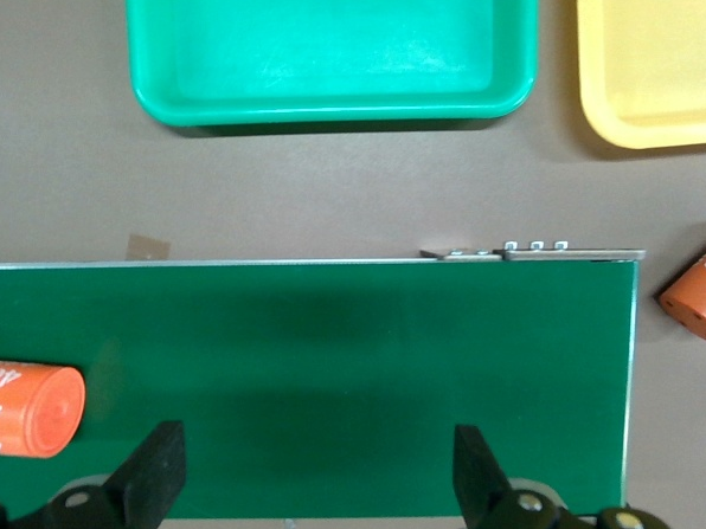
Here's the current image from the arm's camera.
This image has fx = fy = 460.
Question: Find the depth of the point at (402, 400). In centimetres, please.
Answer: 25.6 cm

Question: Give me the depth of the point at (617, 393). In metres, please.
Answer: 0.259 m

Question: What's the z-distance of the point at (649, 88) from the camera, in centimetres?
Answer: 30.5 cm

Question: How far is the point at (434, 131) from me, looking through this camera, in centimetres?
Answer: 31.1 cm

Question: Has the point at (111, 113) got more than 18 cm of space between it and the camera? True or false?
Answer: True

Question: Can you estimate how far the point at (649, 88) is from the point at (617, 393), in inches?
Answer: 8.0 in

